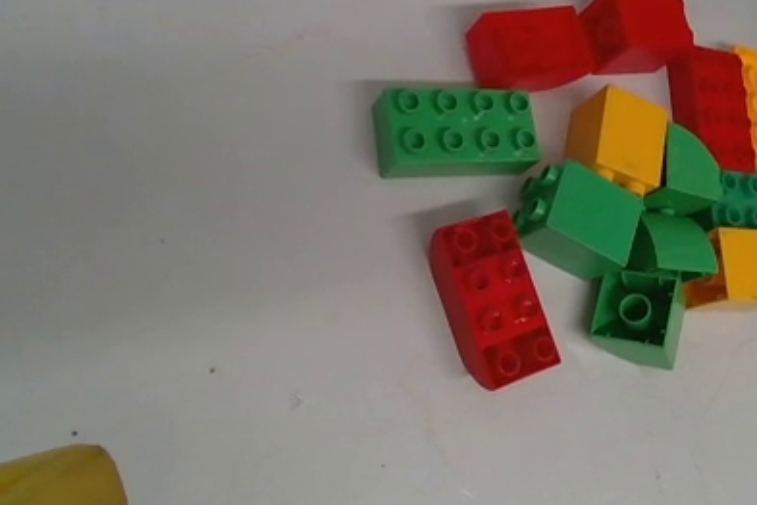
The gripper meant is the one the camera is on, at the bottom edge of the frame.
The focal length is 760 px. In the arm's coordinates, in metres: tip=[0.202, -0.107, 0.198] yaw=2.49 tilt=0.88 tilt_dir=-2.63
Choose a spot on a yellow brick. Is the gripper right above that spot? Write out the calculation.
Yellow brick: at (615, 130)
Where the gripper would land: (263, 475)
Offset right in the picture ≈ 0.127 m
Offset up in the picture ≈ 0.134 m
Picture right, in the arm's axes = (cos(yaw), sin(yaw)) = (cos(2.49), sin(2.49)) = (-0.795, 0.606)
Picture up, in the arm's axes = (-sin(yaw), cos(yaw)) = (-0.606, -0.795)
Move = offset right × picture right + offset up × picture up = 0.127 × (-0.795, 0.606) + 0.134 × (-0.606, -0.795) = (-0.182, -0.030) m
Target = tip + move = (0.202, -0.107) + (-0.182, -0.030) = (0.020, -0.137) m
Distance to move = √((-0.182)² + (-0.030)²) = 0.184 m
Lined up (within 0.02 m)? 0.184 ≥ 0.02, so no
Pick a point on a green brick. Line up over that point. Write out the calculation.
Green brick: at (432, 130)
Where the gripper would land: (263, 475)
Offset right in the picture ≈ 0.050 m
Offset up in the picture ≈ 0.125 m
Picture right, in the arm's axes = (cos(yaw), sin(yaw)) = (cos(2.49), sin(2.49)) = (-0.795, 0.606)
Picture up, in the arm's axes = (-sin(yaw), cos(yaw)) = (-0.606, -0.795)
Move = offset right × picture right + offset up × picture up = 0.050 × (-0.795, 0.606) + 0.125 × (-0.606, -0.795) = (-0.116, -0.069) m
Target = tip + move = (0.202, -0.107) + (-0.116, -0.069) = (0.086, -0.176) m
Distance to move = √((-0.116)² + (-0.069)²) = 0.135 m
Already lined up (within 0.02 m)? 0.135 ≥ 0.02, so no
